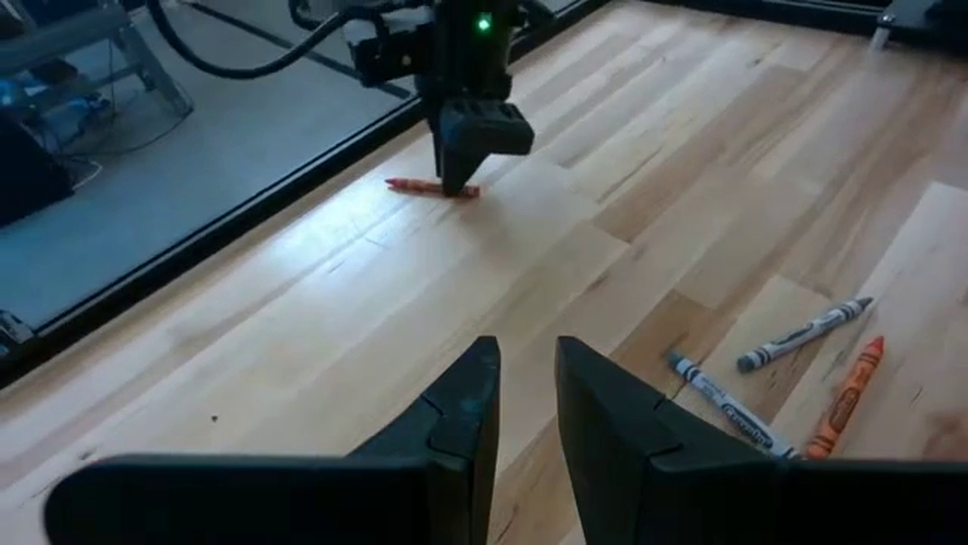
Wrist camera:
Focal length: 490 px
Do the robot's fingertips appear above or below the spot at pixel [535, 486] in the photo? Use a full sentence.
In the photo, the robot's fingertips are above the spot at pixel [535, 486].

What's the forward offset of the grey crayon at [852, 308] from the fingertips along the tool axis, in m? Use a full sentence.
The forward offset of the grey crayon at [852, 308] from the gripper's fingertips along the approach axis is 0.165 m.

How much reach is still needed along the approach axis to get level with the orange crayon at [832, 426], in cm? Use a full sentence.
The gripper's remaining advance to be level with the orange crayon at [832, 426] is 10.6 cm.

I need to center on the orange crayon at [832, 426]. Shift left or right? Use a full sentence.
To bring the tool in line with the orange crayon at [832, 426], nudge it right.

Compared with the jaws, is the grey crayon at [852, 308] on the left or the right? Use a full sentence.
Compared with the jaws, the grey crayon at [852, 308] is off to the right.

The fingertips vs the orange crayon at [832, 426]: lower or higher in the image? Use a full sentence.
In the image, the fingertips appear higher than the orange crayon at [832, 426].

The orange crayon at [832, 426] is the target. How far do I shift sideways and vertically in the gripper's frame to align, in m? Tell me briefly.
It's 0.162 m to the right and 0.097 m down.

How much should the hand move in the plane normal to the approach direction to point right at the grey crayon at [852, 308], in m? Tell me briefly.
It's 0.203 m to the right and 0.059 m down.

